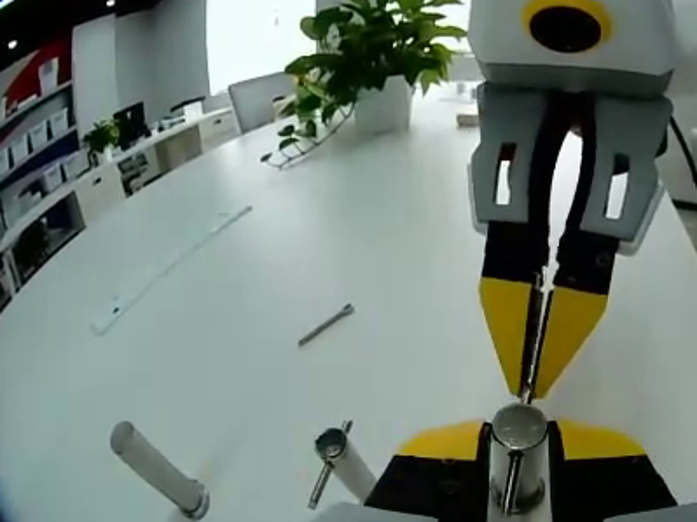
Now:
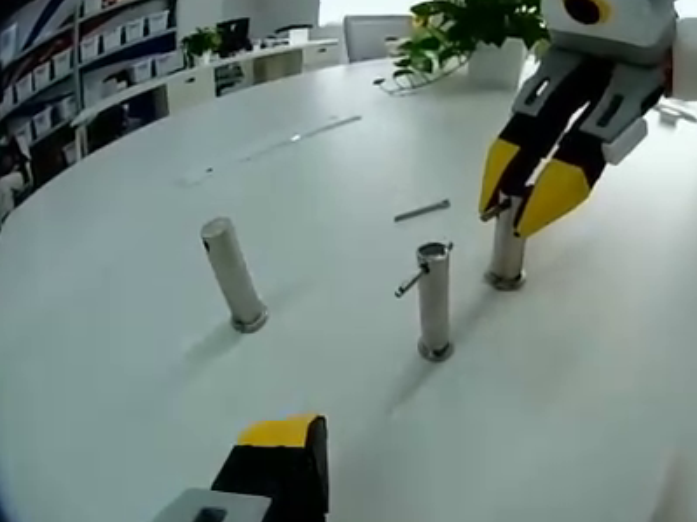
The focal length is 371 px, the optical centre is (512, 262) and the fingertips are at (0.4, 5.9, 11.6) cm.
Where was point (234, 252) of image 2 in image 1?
[146, 451]
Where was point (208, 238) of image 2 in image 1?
[118, 449]
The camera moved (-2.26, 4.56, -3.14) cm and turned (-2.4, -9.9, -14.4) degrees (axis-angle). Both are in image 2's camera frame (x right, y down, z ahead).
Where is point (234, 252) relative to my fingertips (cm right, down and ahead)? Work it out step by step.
In image 1: (146, 451)
Lens distortion: too large to triangulate
Depth ≈ 15.0 cm
Right of the camera ≈ -14.2 cm
Down from the camera ≈ -0.5 cm
Offset = (right, down, depth) - fingertips = (-14.2, -0.5, 15.0) - (0.4, 5.9, 11.6) = (-14.6, -6.4, 3.4) cm
Between the fingers? no
